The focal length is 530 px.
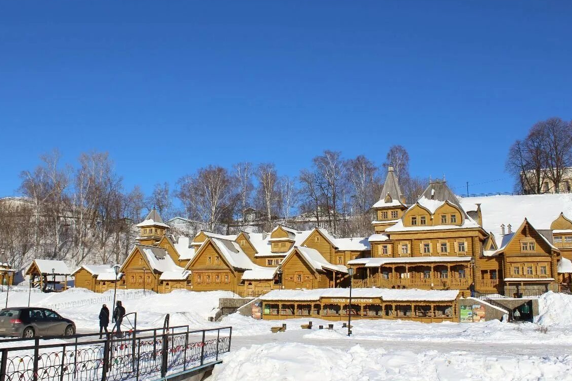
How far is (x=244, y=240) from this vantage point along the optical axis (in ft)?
194

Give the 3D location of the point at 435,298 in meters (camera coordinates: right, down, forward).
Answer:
(10.64, 7.69, 38.01)

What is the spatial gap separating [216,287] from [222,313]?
34.5 ft

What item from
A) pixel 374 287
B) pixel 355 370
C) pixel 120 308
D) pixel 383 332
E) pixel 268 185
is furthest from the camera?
pixel 268 185

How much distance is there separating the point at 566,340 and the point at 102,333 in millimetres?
22493

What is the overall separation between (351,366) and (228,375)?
3592 millimetres

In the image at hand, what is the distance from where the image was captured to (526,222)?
45781 millimetres

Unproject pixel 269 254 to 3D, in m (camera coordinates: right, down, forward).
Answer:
(-1.81, 6.93, 57.38)

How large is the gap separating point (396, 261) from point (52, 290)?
40424 millimetres

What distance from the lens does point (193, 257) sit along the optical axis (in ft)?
177

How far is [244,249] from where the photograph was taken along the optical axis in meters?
59.0

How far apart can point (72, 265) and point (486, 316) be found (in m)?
56.7

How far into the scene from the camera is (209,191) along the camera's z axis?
7406cm

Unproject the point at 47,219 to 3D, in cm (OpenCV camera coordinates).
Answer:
(-3444, 420, 7578)

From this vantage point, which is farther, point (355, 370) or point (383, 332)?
point (383, 332)

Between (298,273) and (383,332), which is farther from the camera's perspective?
(298,273)

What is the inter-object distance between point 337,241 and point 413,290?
52.6ft

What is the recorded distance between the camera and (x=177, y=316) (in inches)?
1398

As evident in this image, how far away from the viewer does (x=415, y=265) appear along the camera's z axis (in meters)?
47.1

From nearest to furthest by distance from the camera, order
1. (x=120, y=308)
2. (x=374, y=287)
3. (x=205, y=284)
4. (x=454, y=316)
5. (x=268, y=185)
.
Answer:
(x=120, y=308) → (x=454, y=316) → (x=374, y=287) → (x=205, y=284) → (x=268, y=185)

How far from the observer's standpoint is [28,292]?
5558 centimetres

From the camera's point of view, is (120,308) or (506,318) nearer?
(120,308)

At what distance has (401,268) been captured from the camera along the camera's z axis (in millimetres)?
48241
